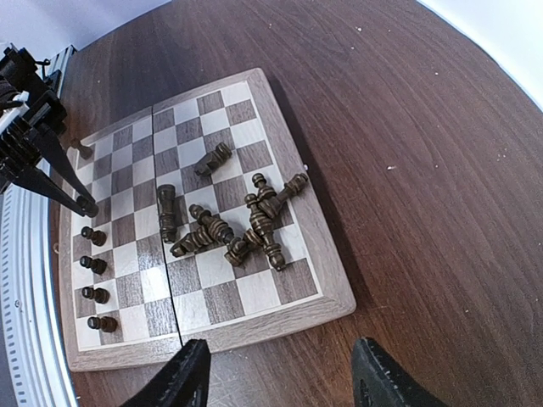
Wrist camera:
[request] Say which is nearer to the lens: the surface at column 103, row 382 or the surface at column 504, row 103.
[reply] The surface at column 103, row 382.
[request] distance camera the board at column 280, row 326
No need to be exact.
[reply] 206 mm.
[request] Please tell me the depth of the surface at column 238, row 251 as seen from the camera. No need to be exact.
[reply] 218 mm.
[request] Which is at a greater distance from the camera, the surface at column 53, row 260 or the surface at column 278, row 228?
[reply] The surface at column 53, row 260.
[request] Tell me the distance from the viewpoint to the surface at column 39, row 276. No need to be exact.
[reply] 276 mm.
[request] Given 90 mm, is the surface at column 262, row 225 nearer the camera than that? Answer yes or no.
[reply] No.
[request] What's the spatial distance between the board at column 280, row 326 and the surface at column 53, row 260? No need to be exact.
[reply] 295 mm.
